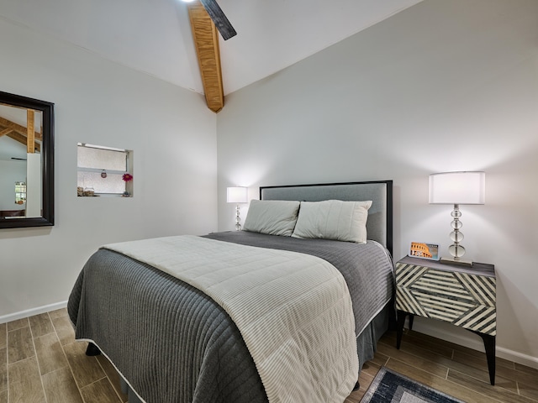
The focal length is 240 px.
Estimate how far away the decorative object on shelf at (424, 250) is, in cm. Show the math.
Opposite edges: (409, 248), (438, 252)
True span ≈ 22.6 cm
Span in pixels = √((438 - 409)² + (252 - 248)²) = 29 px
Depth = focal length · true span / span in pixels = 240 · 22.6 / 29 = 187.0 cm
